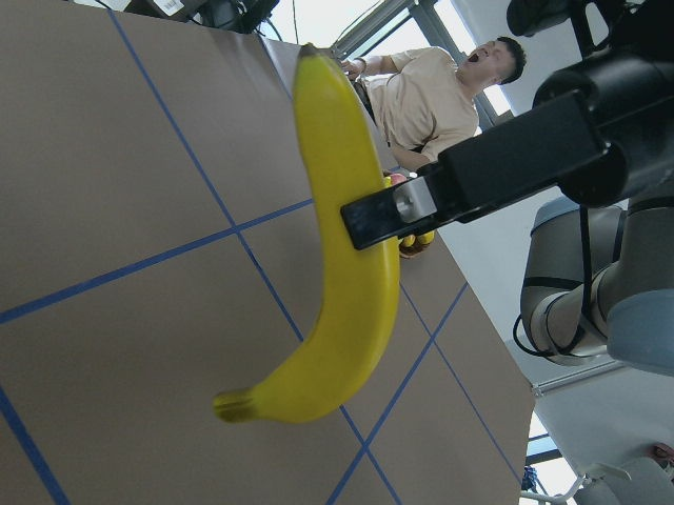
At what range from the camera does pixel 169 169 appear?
712 millimetres

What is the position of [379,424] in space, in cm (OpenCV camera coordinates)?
(7.2, 28.9, 83.0)

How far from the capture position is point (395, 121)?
2.138m

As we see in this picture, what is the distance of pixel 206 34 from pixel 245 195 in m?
0.371

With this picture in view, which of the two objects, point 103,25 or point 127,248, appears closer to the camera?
point 127,248

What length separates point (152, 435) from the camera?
51.7 cm

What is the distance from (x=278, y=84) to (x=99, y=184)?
59.3cm

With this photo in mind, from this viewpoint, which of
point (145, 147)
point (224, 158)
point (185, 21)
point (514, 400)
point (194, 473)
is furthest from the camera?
point (514, 400)

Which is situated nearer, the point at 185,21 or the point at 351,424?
the point at 351,424

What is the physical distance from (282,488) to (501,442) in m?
0.730

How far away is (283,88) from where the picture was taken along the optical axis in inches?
43.51

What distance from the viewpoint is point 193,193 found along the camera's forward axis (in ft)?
2.389

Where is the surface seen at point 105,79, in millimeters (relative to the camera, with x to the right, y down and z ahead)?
(-329, -249, 694)

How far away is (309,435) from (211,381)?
0.575 feet

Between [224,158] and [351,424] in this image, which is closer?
[351,424]

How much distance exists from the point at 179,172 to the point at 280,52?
0.590 meters

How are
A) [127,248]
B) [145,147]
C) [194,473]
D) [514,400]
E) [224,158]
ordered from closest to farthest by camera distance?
1. [194,473]
2. [127,248]
3. [145,147]
4. [224,158]
5. [514,400]

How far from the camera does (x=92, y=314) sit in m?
0.525

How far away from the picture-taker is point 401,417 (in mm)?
888

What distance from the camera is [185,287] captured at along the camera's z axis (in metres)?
0.639

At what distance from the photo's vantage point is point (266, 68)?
1.084 metres

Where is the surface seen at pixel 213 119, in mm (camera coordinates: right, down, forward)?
(-215, -235, 851)

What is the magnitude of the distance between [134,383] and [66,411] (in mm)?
75
